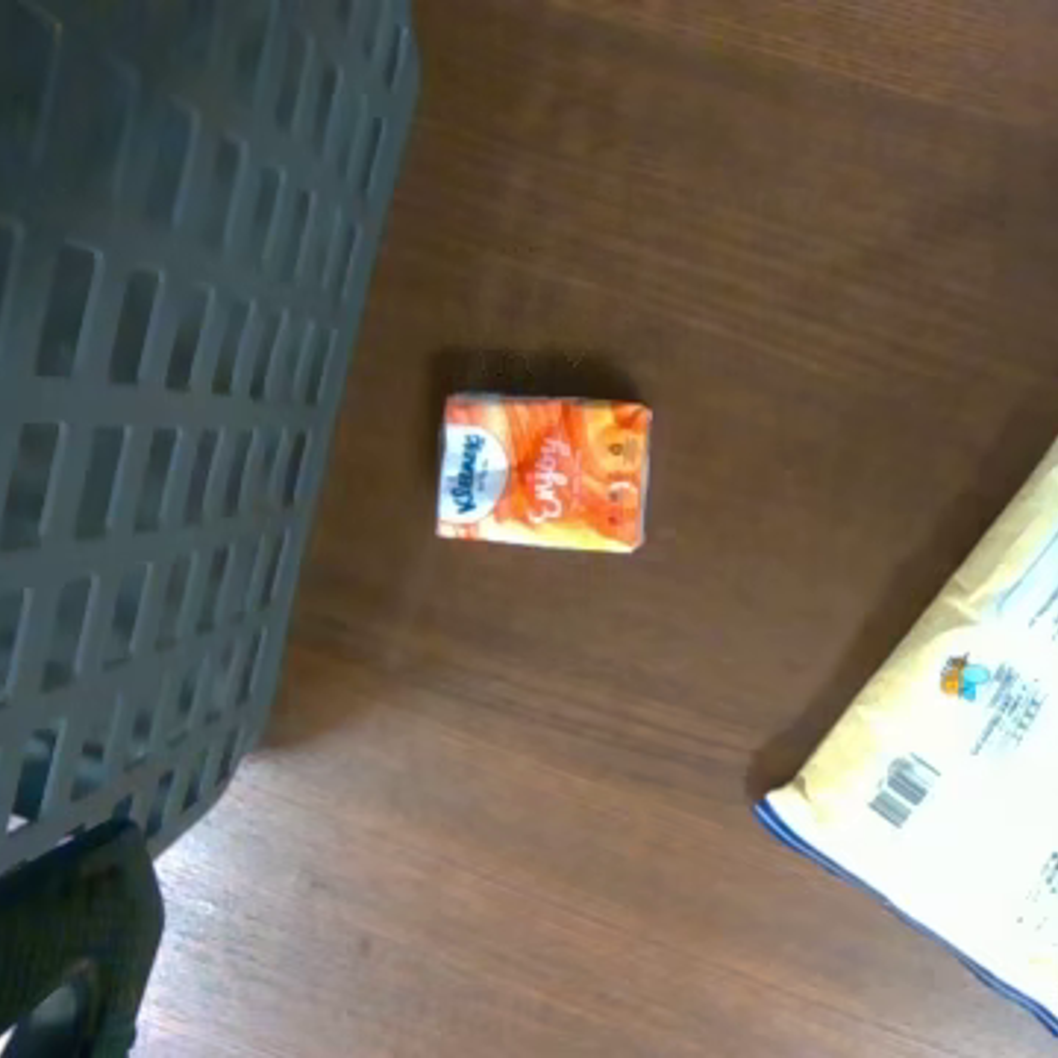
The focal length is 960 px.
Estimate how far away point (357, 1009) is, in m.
0.399
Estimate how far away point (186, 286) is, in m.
0.228
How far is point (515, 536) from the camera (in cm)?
34.7
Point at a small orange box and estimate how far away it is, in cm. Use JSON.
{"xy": [542, 456], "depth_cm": 34.3}
